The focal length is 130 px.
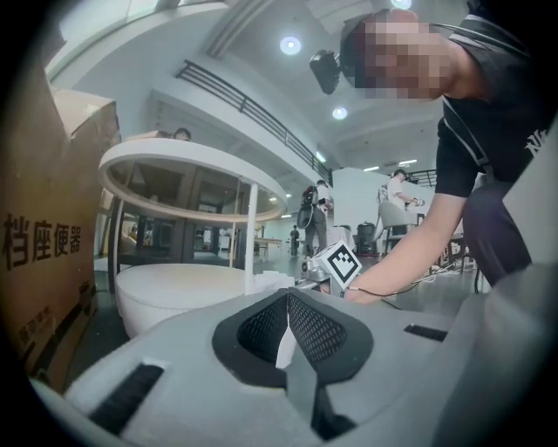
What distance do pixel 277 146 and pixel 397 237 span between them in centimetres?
302.2

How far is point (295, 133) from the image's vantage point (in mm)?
3868

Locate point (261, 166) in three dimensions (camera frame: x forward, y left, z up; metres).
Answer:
(3.868, 0.640, 1.775)

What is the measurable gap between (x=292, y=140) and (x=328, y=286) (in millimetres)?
4440

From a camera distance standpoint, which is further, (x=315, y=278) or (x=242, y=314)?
(x=315, y=278)

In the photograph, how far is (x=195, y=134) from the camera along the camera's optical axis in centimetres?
245.1

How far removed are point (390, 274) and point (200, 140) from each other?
3997 mm

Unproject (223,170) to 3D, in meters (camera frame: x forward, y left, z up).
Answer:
(0.182, 0.089, 0.080)

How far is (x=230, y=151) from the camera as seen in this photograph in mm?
3094

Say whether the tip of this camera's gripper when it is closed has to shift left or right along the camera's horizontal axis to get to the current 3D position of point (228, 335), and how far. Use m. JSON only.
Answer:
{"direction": "left", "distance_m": 0.033}

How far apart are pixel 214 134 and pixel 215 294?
11.602 feet

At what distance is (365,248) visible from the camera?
340.9 centimetres

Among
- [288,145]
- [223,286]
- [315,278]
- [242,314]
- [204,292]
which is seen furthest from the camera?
[288,145]

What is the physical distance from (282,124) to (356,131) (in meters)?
3.46

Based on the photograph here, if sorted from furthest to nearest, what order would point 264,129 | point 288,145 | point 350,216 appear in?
point 350,216 → point 288,145 → point 264,129

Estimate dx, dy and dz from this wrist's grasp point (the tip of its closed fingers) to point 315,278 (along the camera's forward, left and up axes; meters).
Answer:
(0.108, -0.049, -0.042)

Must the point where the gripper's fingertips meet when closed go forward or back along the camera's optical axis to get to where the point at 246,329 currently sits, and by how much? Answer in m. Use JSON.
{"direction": "back", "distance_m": 0.051}

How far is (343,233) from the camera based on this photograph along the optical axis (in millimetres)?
2223

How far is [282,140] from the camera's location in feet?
11.22

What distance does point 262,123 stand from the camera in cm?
289.0

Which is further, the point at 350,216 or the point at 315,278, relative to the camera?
the point at 350,216

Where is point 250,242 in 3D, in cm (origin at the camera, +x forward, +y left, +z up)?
(21.6, 5.4, -3.1)

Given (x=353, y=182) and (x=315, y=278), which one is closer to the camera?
(x=315, y=278)

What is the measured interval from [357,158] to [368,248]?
4908 millimetres

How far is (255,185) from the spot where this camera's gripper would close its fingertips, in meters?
0.18

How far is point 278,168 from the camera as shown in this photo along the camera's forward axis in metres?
3.83

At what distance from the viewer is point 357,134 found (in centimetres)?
459.3
